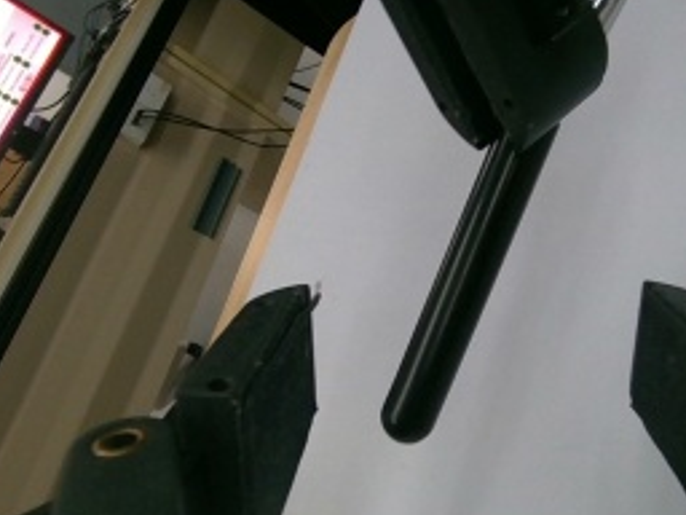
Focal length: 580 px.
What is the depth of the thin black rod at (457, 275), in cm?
12.0
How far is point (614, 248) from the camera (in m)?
0.205
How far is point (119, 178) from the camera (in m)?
1.356
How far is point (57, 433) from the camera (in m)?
1.250
